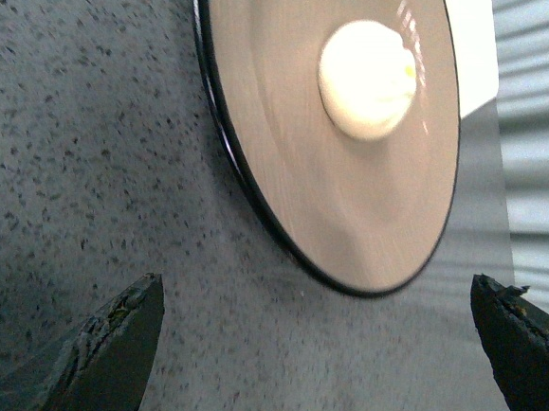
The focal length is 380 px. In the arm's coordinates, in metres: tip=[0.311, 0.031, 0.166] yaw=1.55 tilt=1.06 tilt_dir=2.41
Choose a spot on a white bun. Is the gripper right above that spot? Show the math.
White bun: pixel (368, 80)
Spot straight below the gripper: (157, 279)
Error right in the image ≈ 0.061 m
Error up in the image ≈ 0.090 m
Image right, in the arm's axes = (cos(yaw), sin(yaw)) = (cos(1.55), sin(1.55)) = (0.021, 1.000)
Image up, in the arm's axes = (-sin(yaw), cos(yaw)) = (-1.000, 0.021)
Move = error right · image right + error up · image up = 0.061 · (0.021, 1.000) + 0.090 · (-1.000, 0.021) = (-0.089, 0.063) m
Target = tip + move = (0.311, 0.031) + (-0.089, 0.063) = (0.222, 0.094) m
Distance to move = √((-0.089)² + 0.063²) = 0.109 m
Lined up (within 0.02 m)? 0.109 ≥ 0.02, so no
